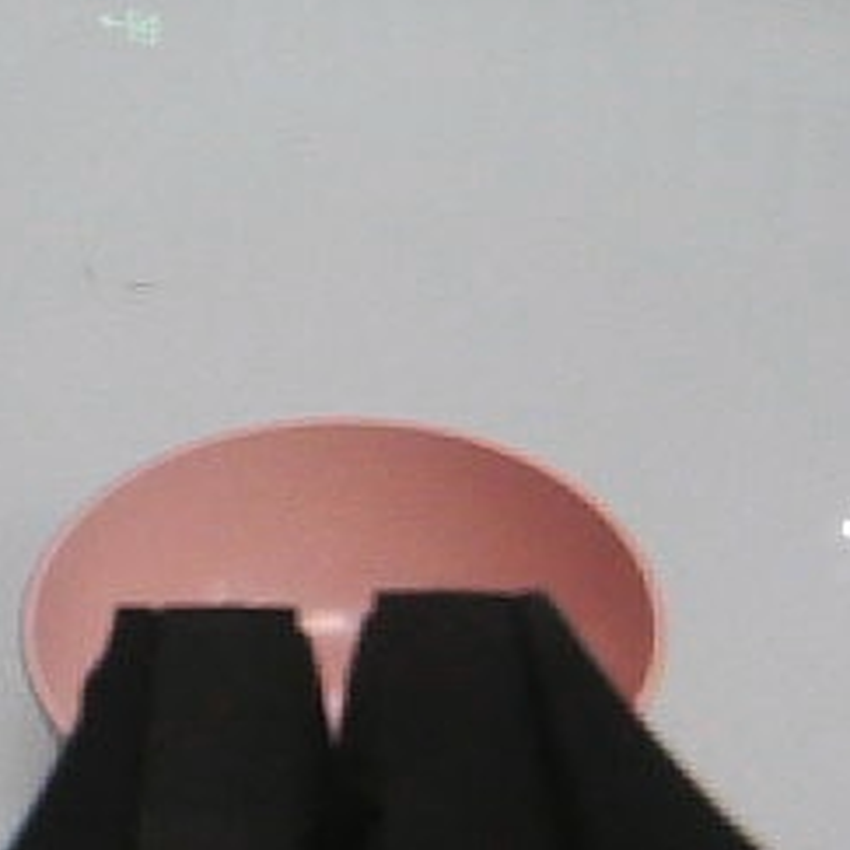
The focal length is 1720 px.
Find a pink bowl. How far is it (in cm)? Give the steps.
Position in the image: (316, 512)
Opposite edges: (33, 582), (637, 552)
Size in the image = √((637 − 33)² + (582 − 552)²) = 605 px
True size ≈ 13.6 cm
Distance from the camera = focal length × true size / size in the image = 1720 × 13.6 / 605 = 38.7 cm
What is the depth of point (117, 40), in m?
0.813
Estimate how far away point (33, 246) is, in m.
0.631
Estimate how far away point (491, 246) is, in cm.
62.8
